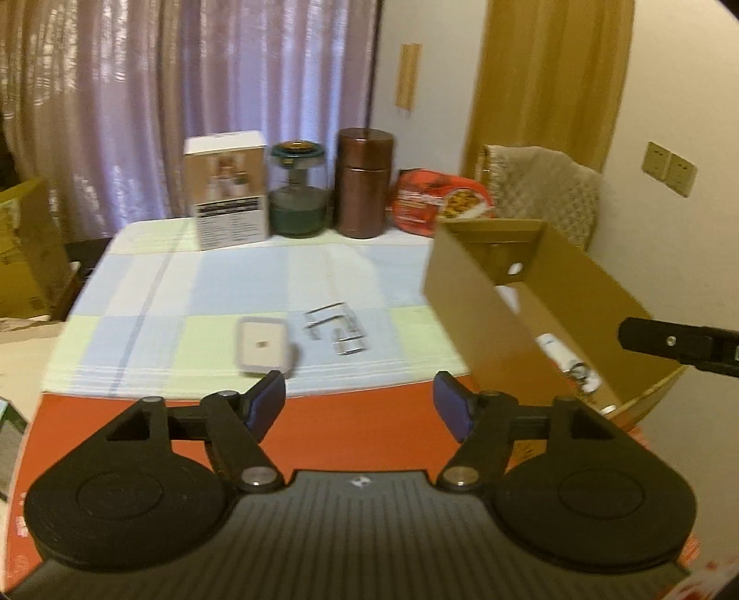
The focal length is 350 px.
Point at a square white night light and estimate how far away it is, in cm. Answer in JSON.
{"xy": [264, 346], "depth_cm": 37.2}
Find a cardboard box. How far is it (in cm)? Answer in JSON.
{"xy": [481, 319], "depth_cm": 37.1}
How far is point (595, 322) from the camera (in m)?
0.424
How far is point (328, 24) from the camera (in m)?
1.057
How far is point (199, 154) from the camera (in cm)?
46.4
